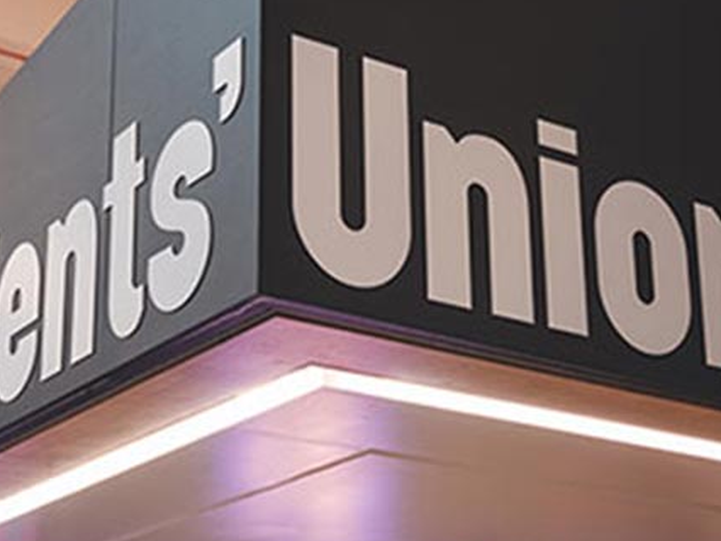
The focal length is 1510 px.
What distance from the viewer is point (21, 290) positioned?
300 cm

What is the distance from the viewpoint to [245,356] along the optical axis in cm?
237

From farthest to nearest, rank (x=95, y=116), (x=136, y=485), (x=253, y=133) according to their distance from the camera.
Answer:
(x=136, y=485)
(x=95, y=116)
(x=253, y=133)

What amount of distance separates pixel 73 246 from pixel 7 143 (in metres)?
0.62

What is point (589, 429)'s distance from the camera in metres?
2.82

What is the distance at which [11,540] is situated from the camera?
398 centimetres

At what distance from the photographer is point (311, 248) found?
2187 millimetres

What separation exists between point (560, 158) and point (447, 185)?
0.91ft

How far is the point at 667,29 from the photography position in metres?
2.83

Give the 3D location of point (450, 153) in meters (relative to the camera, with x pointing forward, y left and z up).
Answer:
(2.40, -0.14, 0.19)

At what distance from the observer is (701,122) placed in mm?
2821

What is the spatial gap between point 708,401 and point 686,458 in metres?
0.41

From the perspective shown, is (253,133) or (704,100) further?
(704,100)

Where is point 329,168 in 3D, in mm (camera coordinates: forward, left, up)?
(2241, 45, 151)

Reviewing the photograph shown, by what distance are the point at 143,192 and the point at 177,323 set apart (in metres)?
0.30

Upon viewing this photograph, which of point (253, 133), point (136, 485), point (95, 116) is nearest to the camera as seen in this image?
point (253, 133)

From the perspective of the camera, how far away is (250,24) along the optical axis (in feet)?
7.42

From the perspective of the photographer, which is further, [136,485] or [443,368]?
[136,485]

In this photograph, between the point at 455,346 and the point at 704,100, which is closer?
the point at 455,346

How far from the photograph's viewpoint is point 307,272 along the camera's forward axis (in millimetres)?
2173

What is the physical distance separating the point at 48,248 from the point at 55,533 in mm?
1259

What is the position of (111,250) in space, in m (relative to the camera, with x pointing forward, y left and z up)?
(2.61, 0.43, 0.04)

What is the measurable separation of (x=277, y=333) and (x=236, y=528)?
175 centimetres
